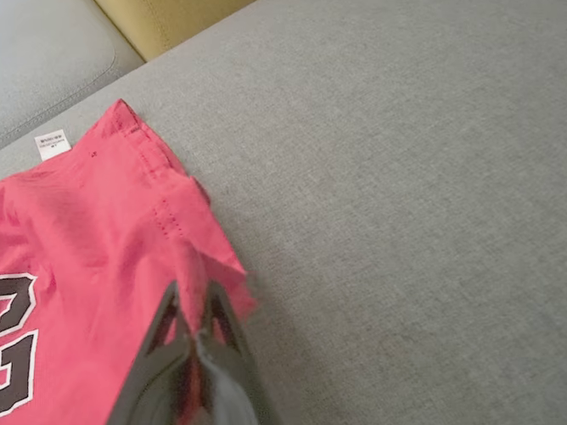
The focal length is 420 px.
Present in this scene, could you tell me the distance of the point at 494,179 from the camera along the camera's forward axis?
21.9cm

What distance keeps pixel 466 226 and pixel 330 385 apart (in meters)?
0.09

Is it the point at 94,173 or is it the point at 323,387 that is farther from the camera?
the point at 94,173

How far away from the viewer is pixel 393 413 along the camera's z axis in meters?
0.16

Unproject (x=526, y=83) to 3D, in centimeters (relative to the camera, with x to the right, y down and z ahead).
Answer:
(12.5, -6.7, 25.6)

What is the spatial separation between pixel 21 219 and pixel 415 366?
0.768ft

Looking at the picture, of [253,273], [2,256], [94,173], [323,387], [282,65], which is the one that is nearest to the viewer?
[323,387]

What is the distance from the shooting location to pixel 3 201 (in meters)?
0.26

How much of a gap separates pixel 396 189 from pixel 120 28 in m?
0.71

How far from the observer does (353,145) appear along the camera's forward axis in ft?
0.83

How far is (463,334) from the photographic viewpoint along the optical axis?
6.97 inches

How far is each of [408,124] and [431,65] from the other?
5.5 centimetres

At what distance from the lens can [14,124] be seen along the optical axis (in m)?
0.57

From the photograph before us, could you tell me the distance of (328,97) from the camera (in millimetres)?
288

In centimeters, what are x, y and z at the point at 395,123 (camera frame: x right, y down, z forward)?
(6.0, -4.8, 25.7)

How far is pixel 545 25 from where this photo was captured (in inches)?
11.38

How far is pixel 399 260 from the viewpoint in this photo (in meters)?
0.20

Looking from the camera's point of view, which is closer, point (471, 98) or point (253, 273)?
point (253, 273)

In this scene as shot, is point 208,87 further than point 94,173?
Yes

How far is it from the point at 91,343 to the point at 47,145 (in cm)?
23.6

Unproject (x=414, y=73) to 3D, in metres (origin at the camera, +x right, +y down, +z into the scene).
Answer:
(0.077, -0.083, 0.284)

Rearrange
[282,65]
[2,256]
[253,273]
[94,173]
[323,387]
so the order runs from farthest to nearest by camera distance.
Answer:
[282,65]
[94,173]
[2,256]
[253,273]
[323,387]

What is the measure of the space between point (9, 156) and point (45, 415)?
323mm
